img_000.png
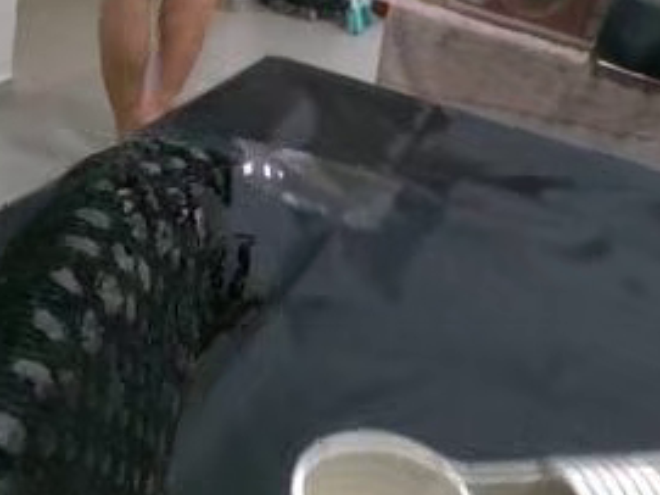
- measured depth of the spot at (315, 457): 30.7 cm
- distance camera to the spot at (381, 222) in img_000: 54.5 cm
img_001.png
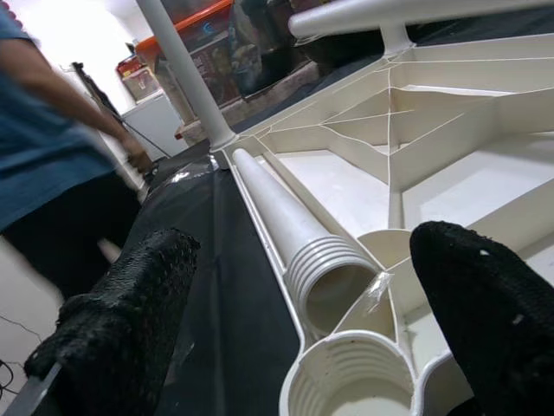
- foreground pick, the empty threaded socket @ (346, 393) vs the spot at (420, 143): the empty threaded socket @ (346, 393)
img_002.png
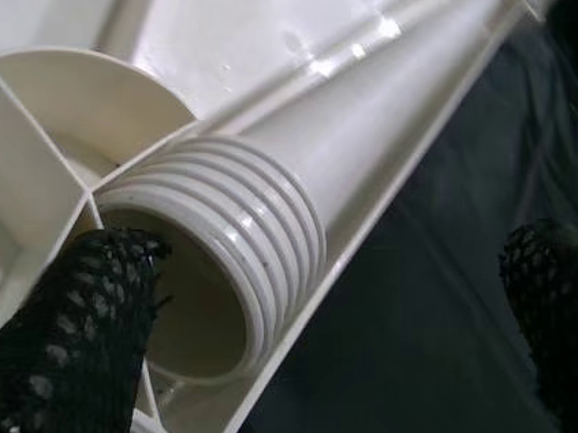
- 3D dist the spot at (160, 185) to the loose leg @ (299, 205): 2.8 cm
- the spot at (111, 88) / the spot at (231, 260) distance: 6.6 cm
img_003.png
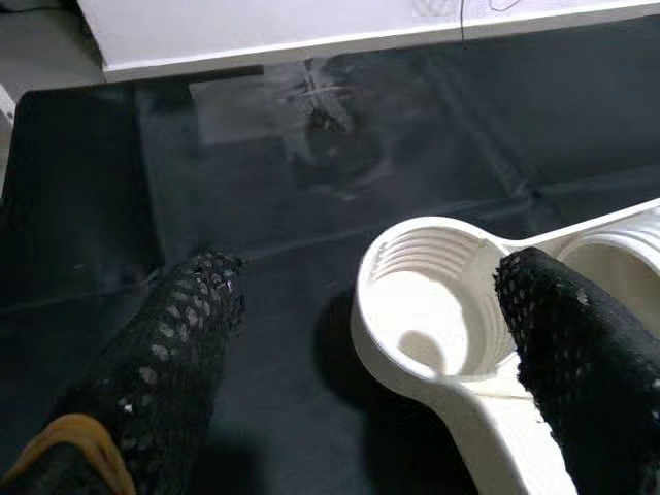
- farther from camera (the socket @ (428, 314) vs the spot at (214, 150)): the spot at (214, 150)
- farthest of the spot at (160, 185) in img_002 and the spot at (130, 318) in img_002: the spot at (160, 185) in img_002
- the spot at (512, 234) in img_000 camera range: 56.6 cm
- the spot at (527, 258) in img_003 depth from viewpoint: 8.9 cm
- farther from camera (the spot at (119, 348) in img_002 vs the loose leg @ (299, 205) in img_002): the loose leg @ (299, 205) in img_002
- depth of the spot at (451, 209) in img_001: 24.6 cm
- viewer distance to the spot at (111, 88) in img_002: 13.7 cm
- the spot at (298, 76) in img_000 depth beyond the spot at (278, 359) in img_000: 34.4 cm
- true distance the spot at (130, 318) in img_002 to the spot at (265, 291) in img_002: 3.0 cm
